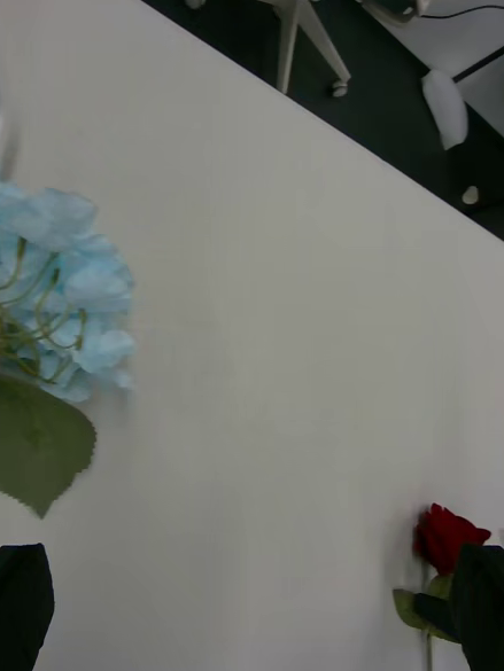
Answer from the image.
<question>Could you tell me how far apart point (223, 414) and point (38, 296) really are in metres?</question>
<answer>0.18</answer>
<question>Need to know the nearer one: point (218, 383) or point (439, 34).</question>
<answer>point (218, 383)</answer>
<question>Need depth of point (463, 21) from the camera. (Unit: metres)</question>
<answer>1.95</answer>
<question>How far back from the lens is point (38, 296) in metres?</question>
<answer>0.28</answer>
